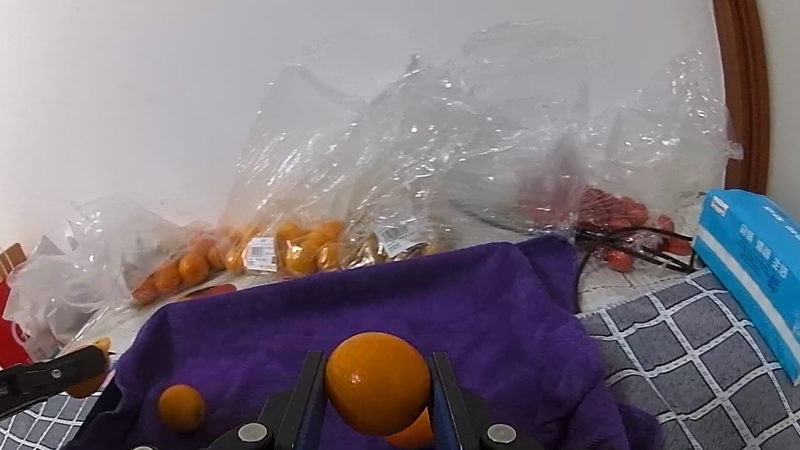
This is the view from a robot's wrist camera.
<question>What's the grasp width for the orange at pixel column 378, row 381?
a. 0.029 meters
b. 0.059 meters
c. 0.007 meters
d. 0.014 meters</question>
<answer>a</answer>
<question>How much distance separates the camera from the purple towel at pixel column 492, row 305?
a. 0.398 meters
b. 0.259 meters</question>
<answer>b</answer>
